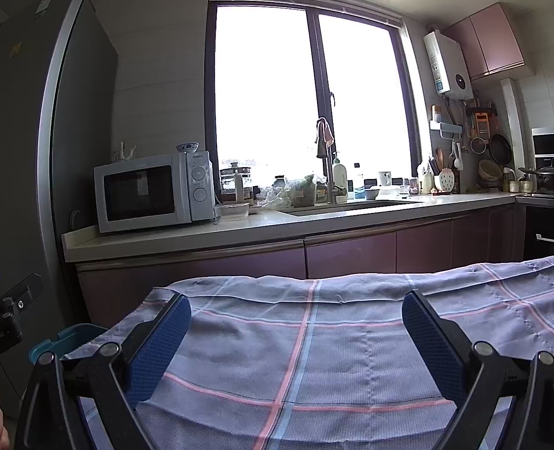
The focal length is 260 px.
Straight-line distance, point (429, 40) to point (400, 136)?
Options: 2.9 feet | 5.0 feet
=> 2.9 feet
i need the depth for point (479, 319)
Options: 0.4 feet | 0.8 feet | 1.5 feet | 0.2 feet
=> 0.8 feet
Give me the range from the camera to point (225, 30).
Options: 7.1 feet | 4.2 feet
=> 4.2 feet
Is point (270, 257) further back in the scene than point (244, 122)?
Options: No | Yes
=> No
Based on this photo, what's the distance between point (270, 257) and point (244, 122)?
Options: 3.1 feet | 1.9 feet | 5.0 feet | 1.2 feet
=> 3.1 feet
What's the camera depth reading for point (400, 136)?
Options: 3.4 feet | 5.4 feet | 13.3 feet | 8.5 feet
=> 5.4 feet
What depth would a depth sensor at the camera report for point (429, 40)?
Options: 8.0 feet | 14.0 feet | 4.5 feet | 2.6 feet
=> 4.5 feet
